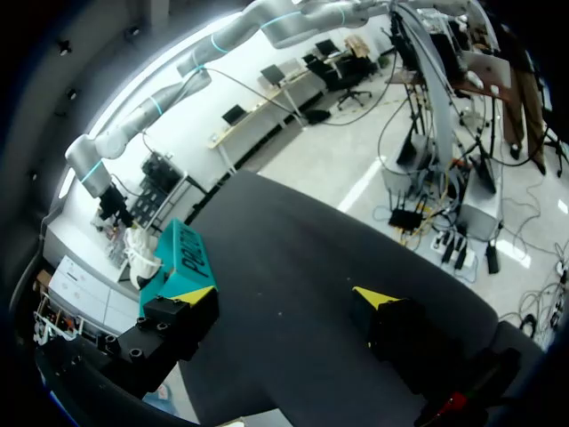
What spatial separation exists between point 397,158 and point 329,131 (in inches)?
66.36

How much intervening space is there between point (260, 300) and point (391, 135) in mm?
1979

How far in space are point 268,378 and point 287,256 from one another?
29.5cm

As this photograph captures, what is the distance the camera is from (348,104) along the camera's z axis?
254.9 cm

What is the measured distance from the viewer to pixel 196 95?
228.0cm

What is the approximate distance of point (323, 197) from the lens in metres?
1.673

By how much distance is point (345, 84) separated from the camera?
2234 millimetres

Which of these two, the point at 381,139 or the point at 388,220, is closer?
the point at 388,220

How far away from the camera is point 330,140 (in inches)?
86.44

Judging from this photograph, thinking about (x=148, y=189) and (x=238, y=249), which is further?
(x=148, y=189)

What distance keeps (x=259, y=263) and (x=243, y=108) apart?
3110 millimetres

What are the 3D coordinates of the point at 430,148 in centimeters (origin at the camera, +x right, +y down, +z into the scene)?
(92.9, -44.8, 86.9)

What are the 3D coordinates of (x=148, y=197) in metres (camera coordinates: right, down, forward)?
(-2.051, -0.307, 2.282)

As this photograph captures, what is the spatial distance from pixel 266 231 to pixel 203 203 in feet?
9.569

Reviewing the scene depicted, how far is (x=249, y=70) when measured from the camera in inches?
99.80

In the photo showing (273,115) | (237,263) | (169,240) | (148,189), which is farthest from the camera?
(273,115)

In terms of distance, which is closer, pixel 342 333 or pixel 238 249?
pixel 342 333

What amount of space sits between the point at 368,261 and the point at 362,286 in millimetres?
51

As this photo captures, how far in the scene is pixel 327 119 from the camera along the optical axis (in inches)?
102.05

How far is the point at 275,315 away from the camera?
1.223 feet

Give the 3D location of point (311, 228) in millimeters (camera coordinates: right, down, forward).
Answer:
(66, 25, 468)

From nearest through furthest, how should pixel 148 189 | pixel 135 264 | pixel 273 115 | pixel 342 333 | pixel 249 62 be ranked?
pixel 342 333
pixel 135 264
pixel 148 189
pixel 249 62
pixel 273 115

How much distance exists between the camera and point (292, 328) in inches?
13.09
